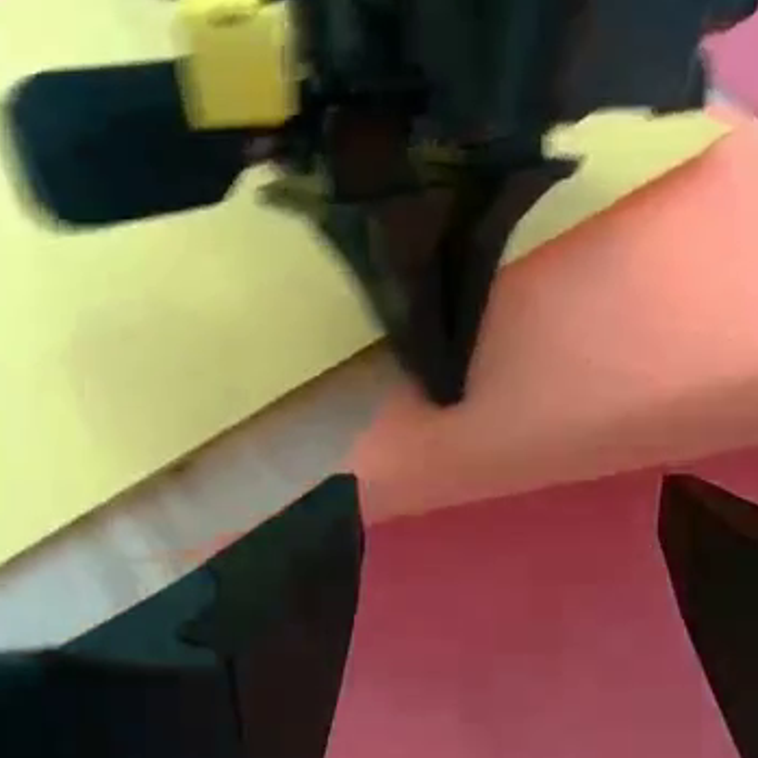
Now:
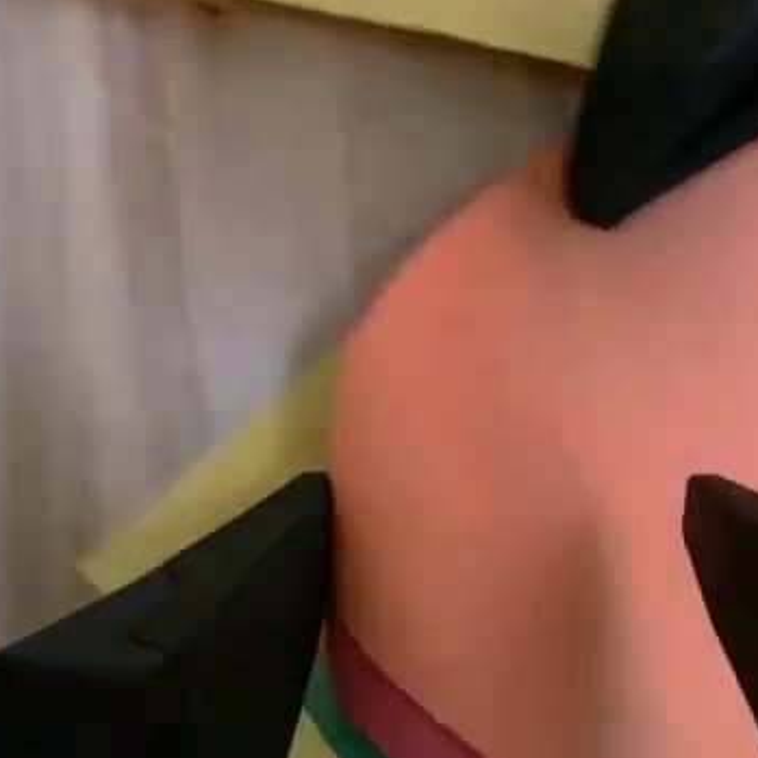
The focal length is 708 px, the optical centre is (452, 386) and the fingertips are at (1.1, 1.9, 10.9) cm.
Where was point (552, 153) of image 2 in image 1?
[401, 395]
